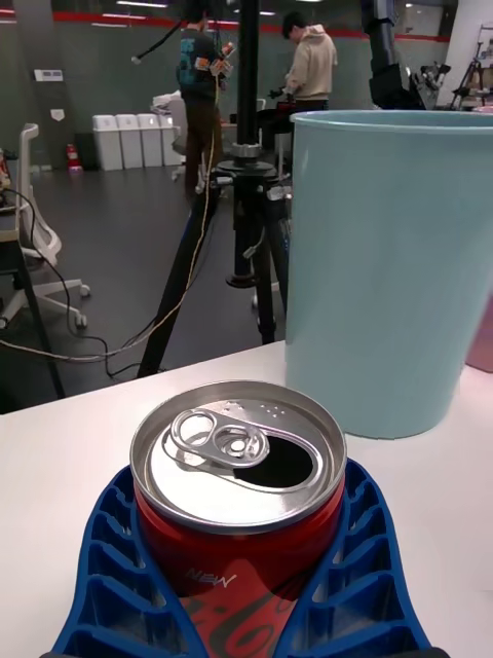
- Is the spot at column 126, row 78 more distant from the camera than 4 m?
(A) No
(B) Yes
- B
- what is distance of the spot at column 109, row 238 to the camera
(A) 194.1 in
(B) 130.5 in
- B
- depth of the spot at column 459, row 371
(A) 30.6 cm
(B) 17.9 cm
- A
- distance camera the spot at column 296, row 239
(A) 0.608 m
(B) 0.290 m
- B
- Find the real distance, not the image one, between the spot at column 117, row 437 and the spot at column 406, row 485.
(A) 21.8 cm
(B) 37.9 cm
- A
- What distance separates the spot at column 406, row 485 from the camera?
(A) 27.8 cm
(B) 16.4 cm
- A
